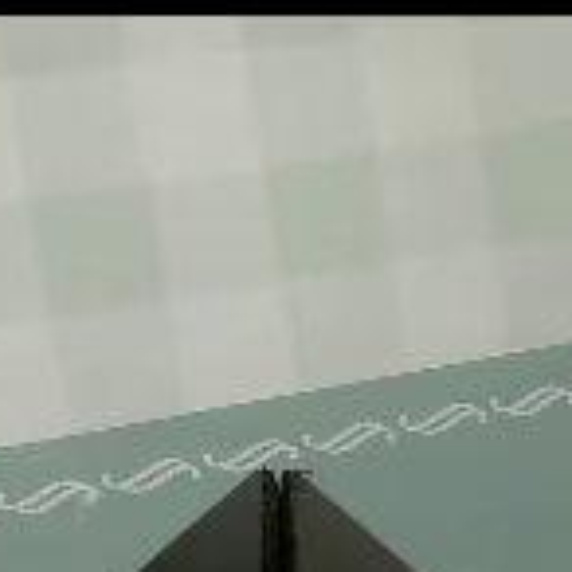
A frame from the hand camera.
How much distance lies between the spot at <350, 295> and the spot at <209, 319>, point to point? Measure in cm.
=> approximately 4.9 centimetres
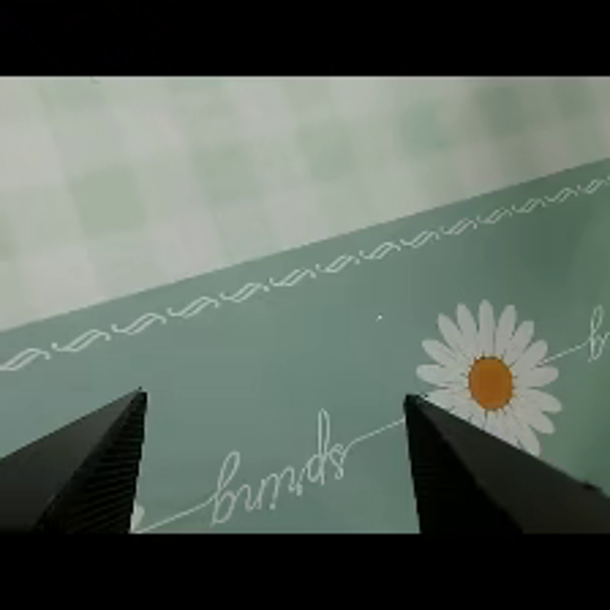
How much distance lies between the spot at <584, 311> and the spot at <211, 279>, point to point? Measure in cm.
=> approximately 28.8 centimetres
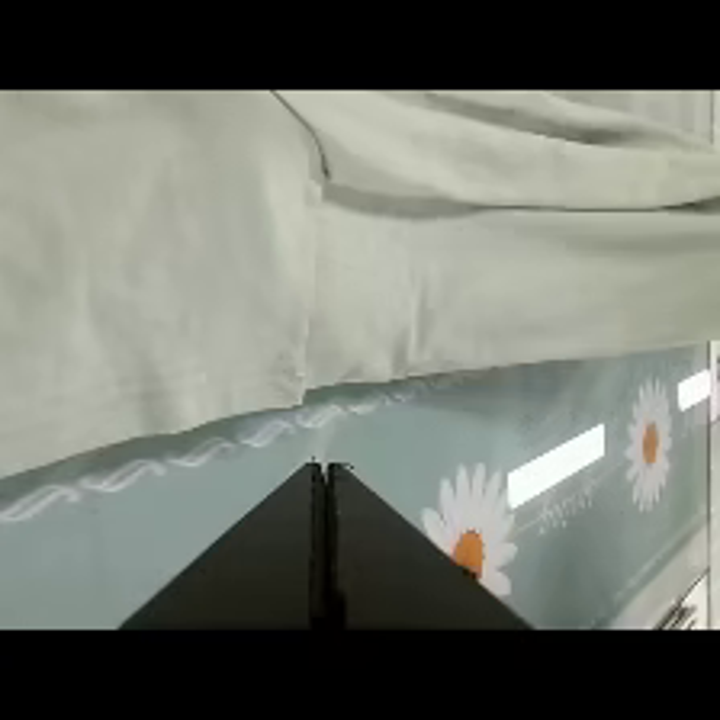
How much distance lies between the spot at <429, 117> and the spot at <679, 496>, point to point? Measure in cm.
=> approximately 50.0 centimetres
